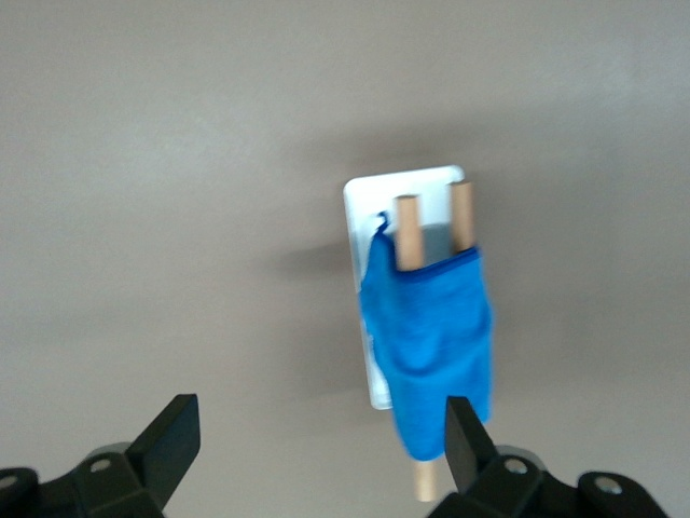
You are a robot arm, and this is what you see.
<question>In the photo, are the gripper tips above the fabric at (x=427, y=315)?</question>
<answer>No.</answer>
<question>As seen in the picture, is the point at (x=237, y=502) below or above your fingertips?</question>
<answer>Below.</answer>
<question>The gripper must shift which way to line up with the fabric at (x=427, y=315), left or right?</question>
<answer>Right.</answer>
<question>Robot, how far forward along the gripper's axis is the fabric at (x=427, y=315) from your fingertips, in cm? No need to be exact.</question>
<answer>About 12 centimetres.</answer>
